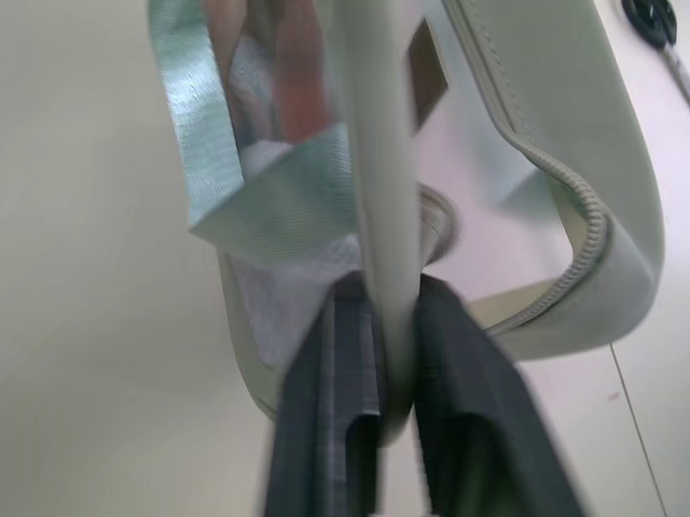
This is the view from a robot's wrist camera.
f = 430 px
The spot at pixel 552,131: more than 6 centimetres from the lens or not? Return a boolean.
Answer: True
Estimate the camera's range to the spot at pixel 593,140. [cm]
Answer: I'd estimate 10.3 centimetres.
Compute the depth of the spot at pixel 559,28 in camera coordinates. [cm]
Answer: Somewhere near 11.1 centimetres.
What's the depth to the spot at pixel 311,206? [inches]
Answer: Depth: 3.6 inches.
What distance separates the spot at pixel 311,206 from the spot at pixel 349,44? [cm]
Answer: Estimated: 3.5 centimetres.
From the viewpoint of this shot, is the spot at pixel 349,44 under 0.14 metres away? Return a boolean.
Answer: True
